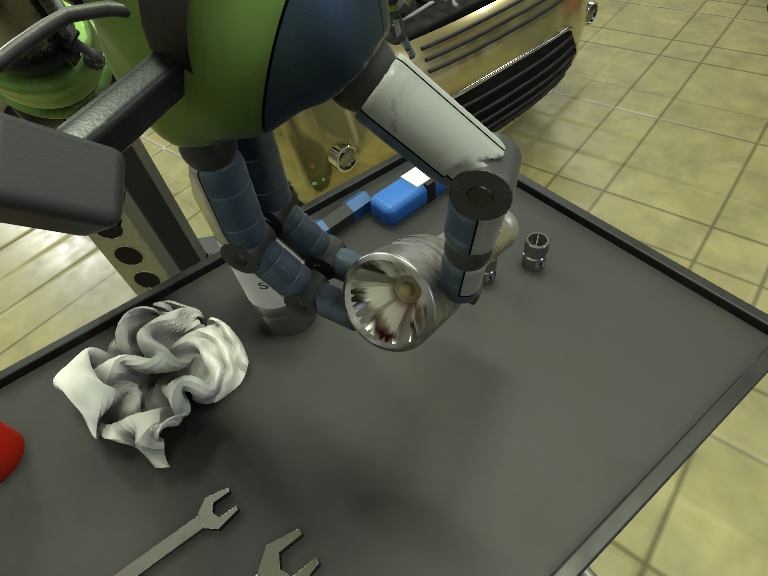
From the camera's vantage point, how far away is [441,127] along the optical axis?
13.3cm

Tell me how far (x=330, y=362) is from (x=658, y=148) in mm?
2112

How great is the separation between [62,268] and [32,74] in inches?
79.47

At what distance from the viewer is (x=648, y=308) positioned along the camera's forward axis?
446 millimetres

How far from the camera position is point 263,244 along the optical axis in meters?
0.196

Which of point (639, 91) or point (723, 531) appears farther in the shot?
point (639, 91)

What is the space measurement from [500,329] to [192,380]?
0.931 feet

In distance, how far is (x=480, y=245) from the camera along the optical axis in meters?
0.162

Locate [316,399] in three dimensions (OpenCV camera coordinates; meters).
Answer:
(-0.061, 0.101, 0.424)

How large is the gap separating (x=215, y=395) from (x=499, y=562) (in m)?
0.270

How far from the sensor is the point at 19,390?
46.7 cm

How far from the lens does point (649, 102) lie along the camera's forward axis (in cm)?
224.9

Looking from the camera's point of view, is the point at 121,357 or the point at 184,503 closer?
the point at 184,503

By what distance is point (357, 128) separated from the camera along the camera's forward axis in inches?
54.56

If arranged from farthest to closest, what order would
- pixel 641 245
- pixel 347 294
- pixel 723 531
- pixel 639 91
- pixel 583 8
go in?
pixel 639 91 > pixel 583 8 > pixel 723 531 > pixel 641 245 > pixel 347 294

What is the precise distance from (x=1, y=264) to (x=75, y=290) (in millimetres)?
460

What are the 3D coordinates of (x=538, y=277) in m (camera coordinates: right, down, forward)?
(0.160, -0.011, 0.484)

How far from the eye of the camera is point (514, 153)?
14.6cm

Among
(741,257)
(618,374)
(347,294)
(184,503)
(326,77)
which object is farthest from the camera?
(741,257)

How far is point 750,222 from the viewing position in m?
1.699

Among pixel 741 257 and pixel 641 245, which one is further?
pixel 741 257

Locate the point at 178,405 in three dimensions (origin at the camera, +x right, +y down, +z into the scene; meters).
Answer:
(-0.176, 0.101, 0.401)

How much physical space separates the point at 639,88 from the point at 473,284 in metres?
2.674
